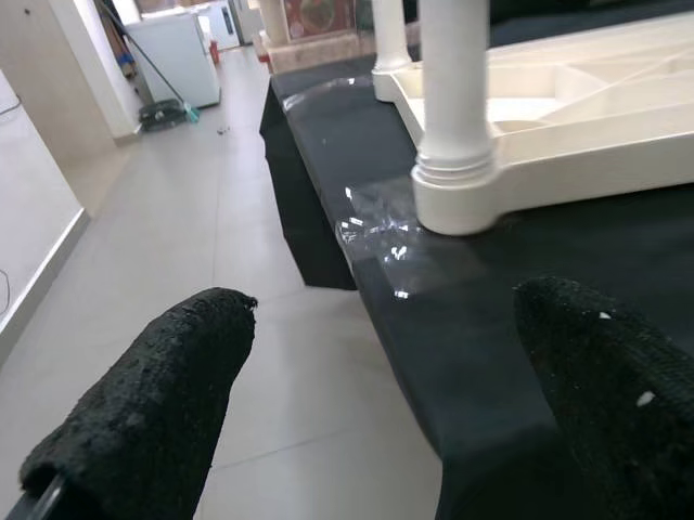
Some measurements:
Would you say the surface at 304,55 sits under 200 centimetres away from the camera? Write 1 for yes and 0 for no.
1

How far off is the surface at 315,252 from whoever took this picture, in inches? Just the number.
37.6

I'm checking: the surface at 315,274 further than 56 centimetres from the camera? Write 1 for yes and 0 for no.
1

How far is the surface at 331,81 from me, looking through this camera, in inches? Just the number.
25.1

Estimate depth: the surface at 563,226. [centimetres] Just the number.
26.2

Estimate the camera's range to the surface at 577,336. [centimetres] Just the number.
7.8

